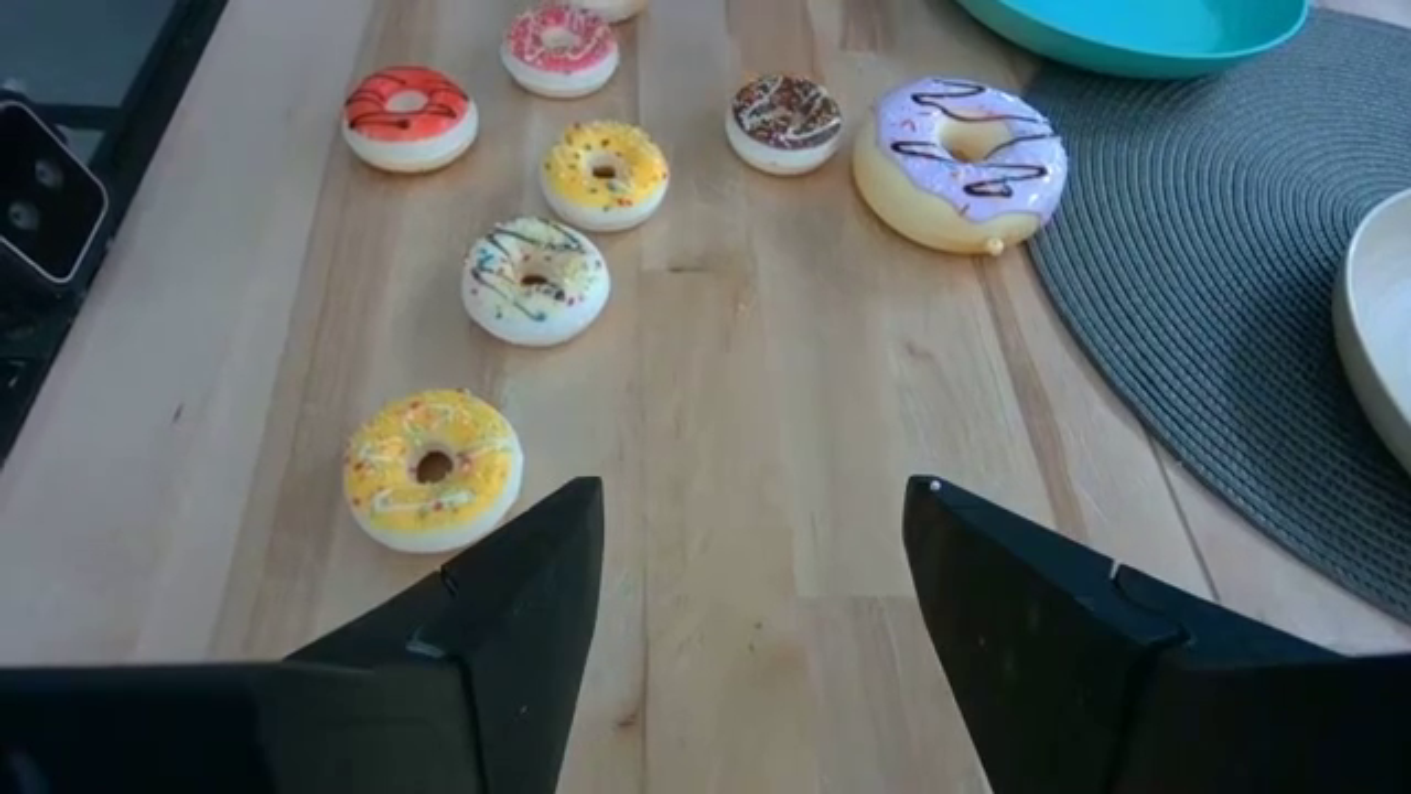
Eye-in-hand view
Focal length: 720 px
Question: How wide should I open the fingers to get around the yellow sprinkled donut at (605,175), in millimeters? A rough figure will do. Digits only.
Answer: 46

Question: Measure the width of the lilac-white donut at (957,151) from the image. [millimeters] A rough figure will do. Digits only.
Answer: 79

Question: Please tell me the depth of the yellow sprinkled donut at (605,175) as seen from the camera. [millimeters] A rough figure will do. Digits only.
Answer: 280

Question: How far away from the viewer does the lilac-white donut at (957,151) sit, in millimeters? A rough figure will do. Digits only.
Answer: 290

